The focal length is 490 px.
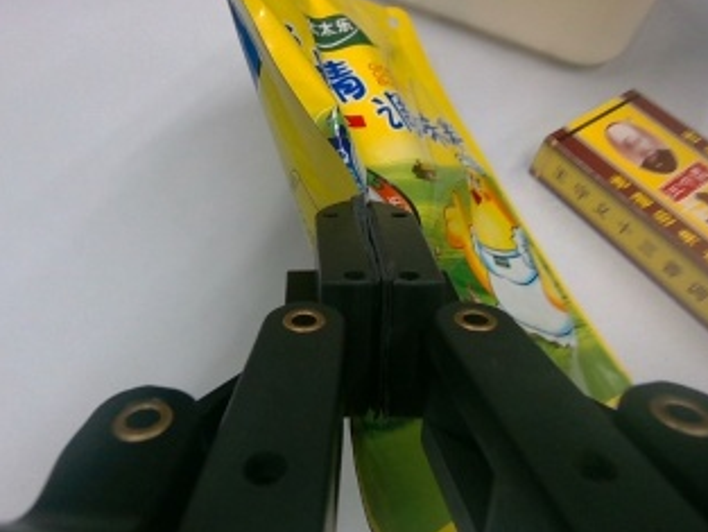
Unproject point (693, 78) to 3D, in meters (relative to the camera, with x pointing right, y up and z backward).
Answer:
(0.189, 0.105, -0.282)

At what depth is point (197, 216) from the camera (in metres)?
0.210

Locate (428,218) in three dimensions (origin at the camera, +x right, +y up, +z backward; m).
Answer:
(0.020, 0.013, -0.136)

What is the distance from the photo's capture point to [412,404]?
9.2cm

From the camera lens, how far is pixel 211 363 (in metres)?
0.175

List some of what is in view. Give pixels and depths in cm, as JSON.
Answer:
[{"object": "pouch", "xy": [417, 141], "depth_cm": 15.5}]

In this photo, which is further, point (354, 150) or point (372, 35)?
point (372, 35)

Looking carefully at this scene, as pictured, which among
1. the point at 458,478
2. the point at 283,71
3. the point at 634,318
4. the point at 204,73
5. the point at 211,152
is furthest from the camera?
the point at 204,73

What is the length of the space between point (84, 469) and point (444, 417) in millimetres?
53

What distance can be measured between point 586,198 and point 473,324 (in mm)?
159

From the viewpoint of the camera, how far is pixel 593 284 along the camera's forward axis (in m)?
0.205

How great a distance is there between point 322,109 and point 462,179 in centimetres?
5.4

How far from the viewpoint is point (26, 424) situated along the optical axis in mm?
159

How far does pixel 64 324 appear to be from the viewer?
0.587ft

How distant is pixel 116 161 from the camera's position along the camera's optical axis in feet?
0.736

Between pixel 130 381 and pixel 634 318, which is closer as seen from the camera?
pixel 130 381

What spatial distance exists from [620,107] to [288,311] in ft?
0.702

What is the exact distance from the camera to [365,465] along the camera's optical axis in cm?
9.8
